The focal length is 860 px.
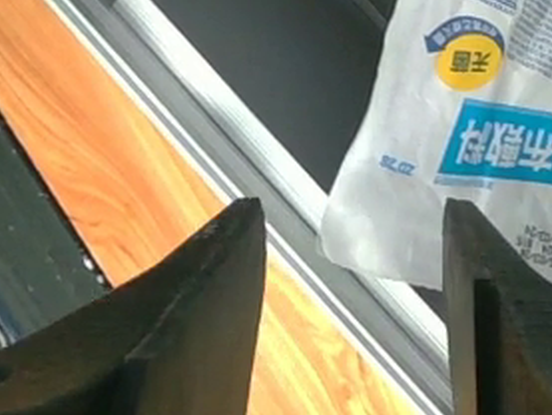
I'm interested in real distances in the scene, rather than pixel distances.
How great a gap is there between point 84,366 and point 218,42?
128mm

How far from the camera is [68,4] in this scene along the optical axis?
0.185 metres

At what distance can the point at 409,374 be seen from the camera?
18.1 centimetres

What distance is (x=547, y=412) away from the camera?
0.200 ft

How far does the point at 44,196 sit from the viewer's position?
379mm

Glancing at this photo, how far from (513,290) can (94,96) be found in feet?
0.897

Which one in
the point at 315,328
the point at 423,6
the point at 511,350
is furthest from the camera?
the point at 315,328

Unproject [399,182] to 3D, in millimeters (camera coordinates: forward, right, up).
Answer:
(176, 26, 5)

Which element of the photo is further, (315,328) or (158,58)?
(315,328)

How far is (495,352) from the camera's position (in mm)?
88

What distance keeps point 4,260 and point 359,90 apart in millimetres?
229

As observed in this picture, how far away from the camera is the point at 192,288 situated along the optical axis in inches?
4.06

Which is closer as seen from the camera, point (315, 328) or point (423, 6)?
point (423, 6)

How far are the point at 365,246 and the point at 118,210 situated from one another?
0.672ft

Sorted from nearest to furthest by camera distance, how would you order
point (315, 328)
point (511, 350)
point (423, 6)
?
point (511, 350) < point (423, 6) < point (315, 328)

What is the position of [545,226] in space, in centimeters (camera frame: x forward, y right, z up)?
(20.1, 6.5, -0.5)

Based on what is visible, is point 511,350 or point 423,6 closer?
point 511,350

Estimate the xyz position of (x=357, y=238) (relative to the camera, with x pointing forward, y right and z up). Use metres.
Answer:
(0.175, 0.017, -0.006)

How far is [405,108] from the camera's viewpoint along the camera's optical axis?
0.175 m

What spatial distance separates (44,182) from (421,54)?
242mm

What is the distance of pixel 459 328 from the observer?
0.425ft

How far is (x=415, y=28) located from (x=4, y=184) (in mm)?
257

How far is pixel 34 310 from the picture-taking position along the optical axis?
0.405m
